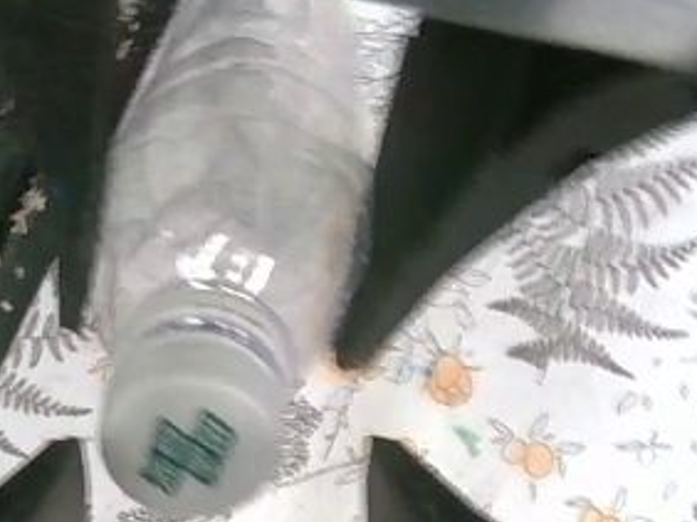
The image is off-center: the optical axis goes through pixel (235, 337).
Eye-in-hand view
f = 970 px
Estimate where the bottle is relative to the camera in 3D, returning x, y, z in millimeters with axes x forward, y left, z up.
(190, -1, 37)
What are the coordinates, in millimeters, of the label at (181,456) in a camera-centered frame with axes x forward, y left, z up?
(154, 9, -19)
